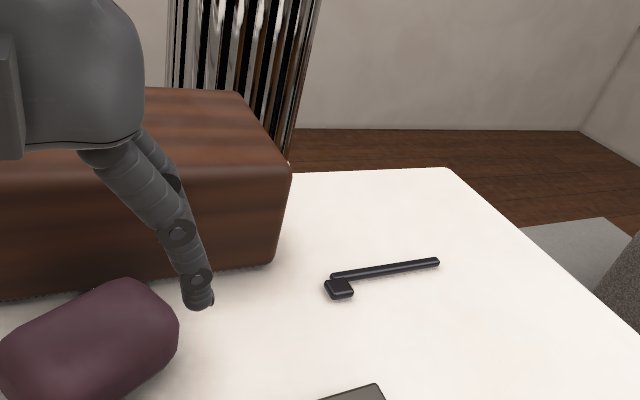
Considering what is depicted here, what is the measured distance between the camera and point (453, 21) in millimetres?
2778

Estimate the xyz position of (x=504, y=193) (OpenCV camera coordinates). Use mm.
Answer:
(1073, -38, 2665)

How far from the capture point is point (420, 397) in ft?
1.05

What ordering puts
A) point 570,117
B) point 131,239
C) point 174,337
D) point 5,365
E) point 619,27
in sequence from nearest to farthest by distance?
point 5,365, point 174,337, point 131,239, point 619,27, point 570,117

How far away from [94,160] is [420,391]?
264mm

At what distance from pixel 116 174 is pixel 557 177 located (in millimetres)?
3309

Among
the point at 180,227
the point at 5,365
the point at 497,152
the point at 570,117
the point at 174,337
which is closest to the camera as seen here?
the point at 180,227

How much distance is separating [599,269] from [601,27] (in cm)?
210.9

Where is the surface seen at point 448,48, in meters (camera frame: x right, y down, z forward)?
(0.808, -0.953, 2.884)

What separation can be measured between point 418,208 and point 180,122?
290 millimetres

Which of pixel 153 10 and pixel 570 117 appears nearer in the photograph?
pixel 153 10

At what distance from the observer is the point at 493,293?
17.01 inches

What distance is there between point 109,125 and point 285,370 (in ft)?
0.70

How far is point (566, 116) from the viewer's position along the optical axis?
150.35 inches

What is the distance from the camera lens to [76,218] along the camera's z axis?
0.944ft

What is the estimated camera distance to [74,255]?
0.30m

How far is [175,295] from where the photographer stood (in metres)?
0.34

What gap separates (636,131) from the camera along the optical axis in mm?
3591

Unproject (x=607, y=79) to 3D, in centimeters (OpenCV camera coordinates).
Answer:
(235.5, -98.7, 375.4)

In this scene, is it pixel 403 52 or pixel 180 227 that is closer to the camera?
pixel 180 227

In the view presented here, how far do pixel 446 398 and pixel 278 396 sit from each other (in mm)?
120

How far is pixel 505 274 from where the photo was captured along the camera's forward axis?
0.46 meters

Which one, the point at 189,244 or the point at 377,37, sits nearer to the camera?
the point at 189,244
